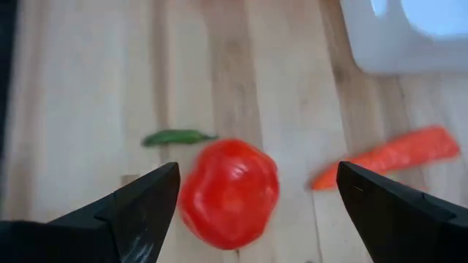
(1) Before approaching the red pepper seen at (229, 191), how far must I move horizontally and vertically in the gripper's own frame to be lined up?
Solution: The gripper should go 2 cm left and 4 cm down.
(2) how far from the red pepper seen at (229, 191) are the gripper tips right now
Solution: It's 6 cm.
